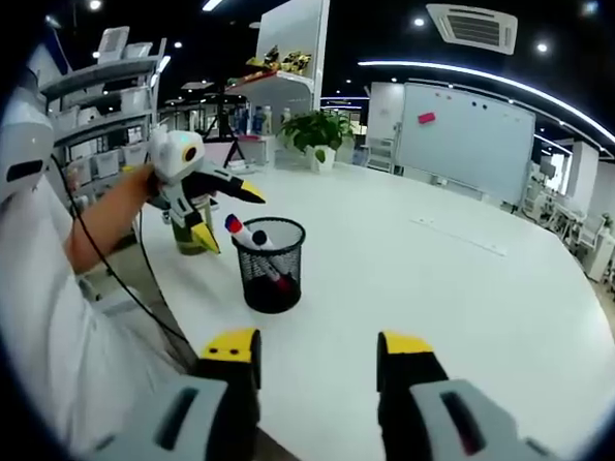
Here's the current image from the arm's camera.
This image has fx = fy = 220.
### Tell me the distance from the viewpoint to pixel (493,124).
~79.3 centimeters.

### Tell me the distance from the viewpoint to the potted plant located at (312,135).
~95.2 centimeters.

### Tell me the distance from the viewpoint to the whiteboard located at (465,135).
~95.1 centimeters.

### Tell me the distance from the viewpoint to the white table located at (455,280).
~31.9 centimeters.

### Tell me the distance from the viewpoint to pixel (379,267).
~36.3 centimeters.

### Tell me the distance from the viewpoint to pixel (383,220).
~54.7 centimeters.

